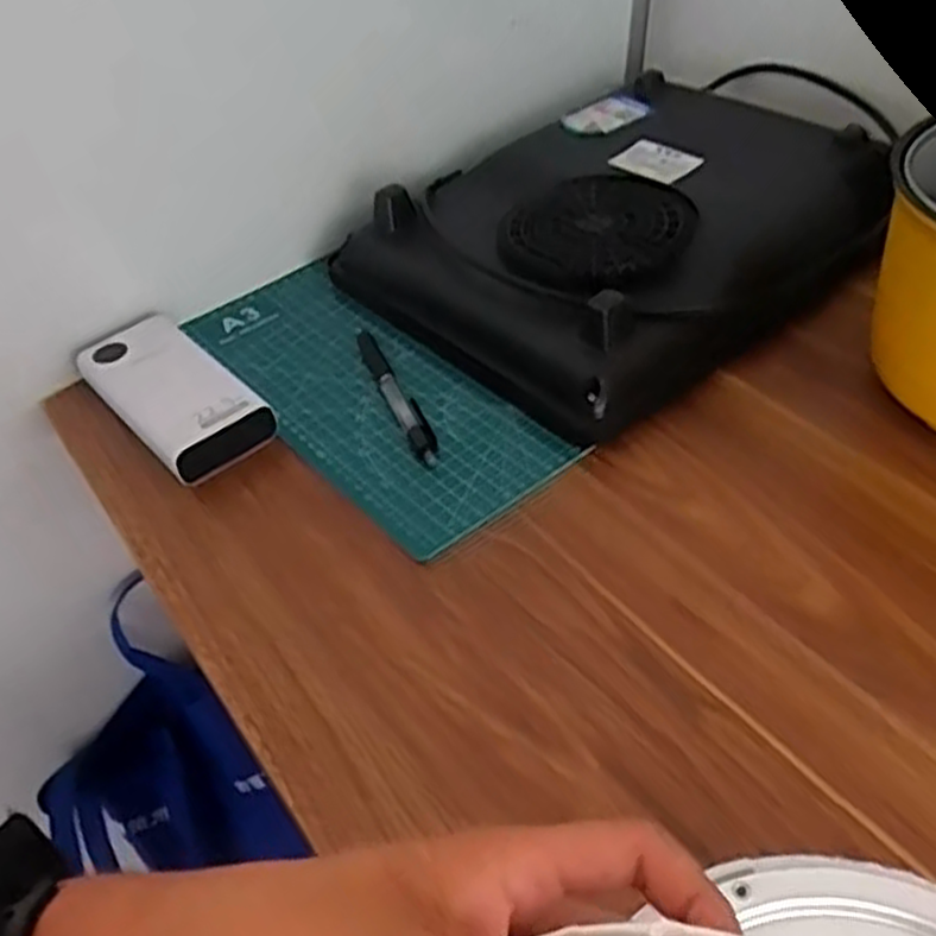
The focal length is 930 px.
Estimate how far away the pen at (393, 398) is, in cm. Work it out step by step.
Edges: (361, 330), (435, 465)
Actual size parallel to the image plane: about 9.4 cm
Size in the image = sqrt((435 - 361)^2 + (465 - 330)^2) = 154 px
Depth = focal length * actual size / size in the image = 930 * 9.4 / 154 = 56.8 cm
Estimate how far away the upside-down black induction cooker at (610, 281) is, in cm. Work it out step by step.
Edges: (331, 274), (889, 147)
Actual size parallel to the image plane: about 39.2 cm
Size in the image = sqrt((889 - 331)^2 + (274 - 147)^2) = 572 px
Depth = focal length * actual size / size in the image = 930 * 39.2 / 572 = 63.7 cm
